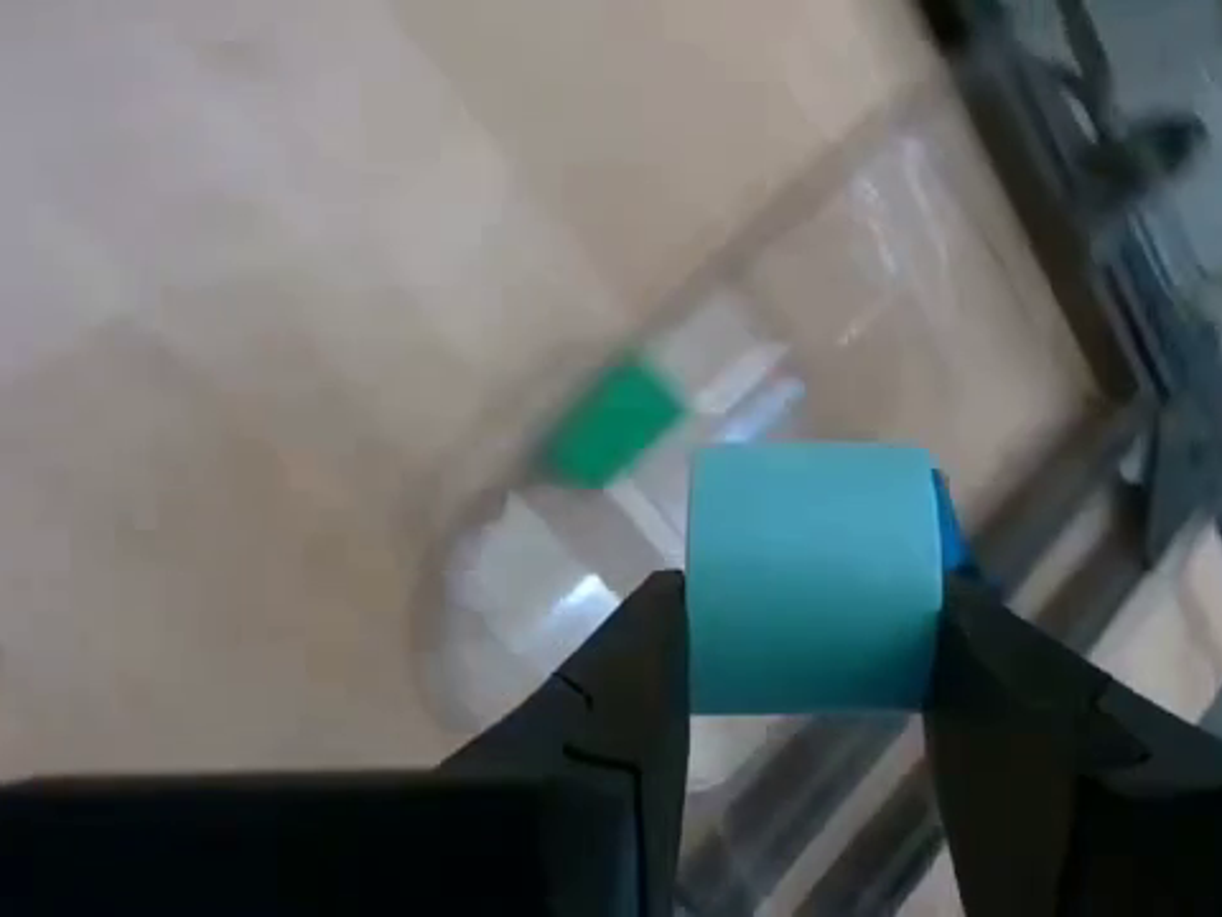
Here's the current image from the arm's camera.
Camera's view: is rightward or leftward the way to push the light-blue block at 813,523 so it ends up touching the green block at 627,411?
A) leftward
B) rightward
A
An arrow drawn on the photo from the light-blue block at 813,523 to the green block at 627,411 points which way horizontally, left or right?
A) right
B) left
B
